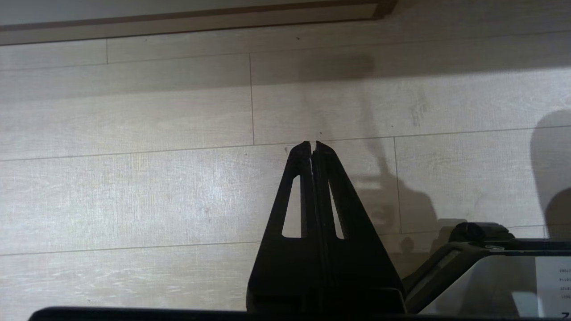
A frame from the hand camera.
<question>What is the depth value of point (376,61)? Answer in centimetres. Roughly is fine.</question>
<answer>60 centimetres from the camera.</answer>
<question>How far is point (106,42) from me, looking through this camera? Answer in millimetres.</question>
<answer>Its depth is about 611 millimetres.</answer>
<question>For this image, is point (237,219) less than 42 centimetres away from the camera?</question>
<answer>no</answer>
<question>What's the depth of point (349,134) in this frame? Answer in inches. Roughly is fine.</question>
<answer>Looks like 23 inches.</answer>
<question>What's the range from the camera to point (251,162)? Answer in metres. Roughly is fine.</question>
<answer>Approximately 0.59 metres.</answer>
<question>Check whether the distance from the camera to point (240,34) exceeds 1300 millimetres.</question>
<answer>no</answer>
